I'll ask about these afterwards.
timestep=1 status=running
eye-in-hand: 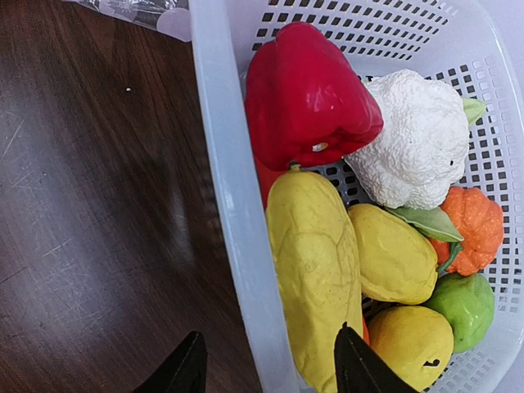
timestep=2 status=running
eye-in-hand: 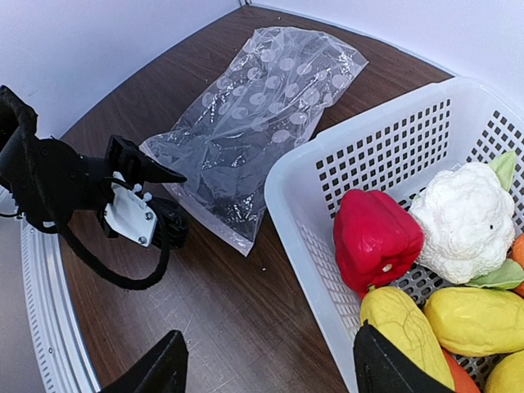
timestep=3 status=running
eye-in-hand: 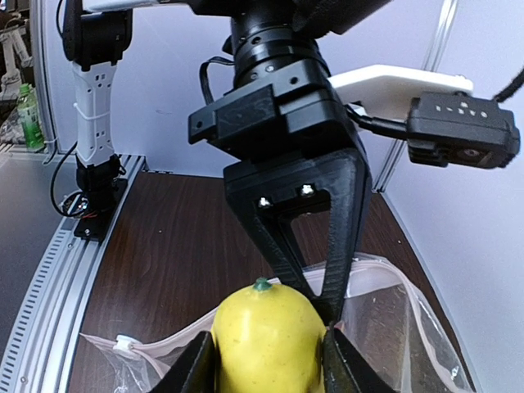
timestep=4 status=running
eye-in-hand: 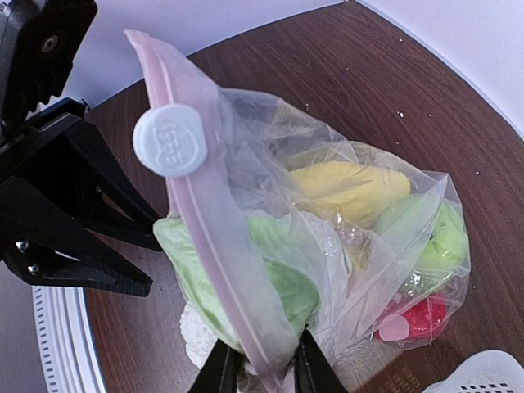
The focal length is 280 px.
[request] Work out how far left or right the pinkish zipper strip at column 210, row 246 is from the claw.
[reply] 1.5cm to the left
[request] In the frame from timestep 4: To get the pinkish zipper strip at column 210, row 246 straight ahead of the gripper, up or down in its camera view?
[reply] up
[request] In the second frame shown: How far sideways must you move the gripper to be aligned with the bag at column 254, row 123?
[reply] 2.0cm to the left
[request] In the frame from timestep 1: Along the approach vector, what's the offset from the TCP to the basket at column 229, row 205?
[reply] approximately 1.1cm
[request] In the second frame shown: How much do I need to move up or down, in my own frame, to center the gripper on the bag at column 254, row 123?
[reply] 2.4cm up
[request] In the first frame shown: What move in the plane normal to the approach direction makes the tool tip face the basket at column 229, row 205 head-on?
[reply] 1.2cm to the left; 5.1cm up
